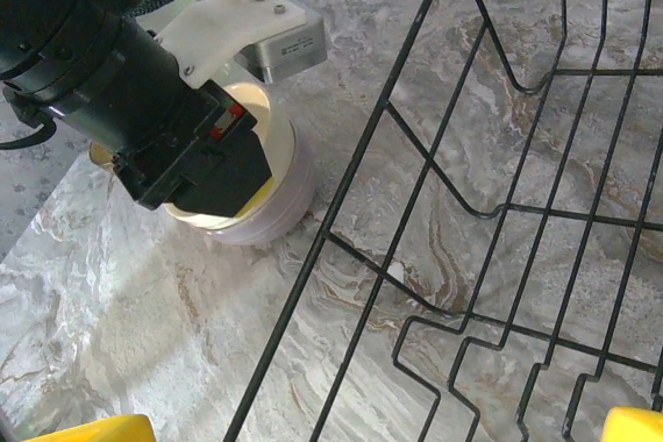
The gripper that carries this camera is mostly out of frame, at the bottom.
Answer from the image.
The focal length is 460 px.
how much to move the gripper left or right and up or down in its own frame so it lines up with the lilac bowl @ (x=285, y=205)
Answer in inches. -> left 2.6; down 1.3
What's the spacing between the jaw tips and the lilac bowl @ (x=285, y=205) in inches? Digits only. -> 10.4
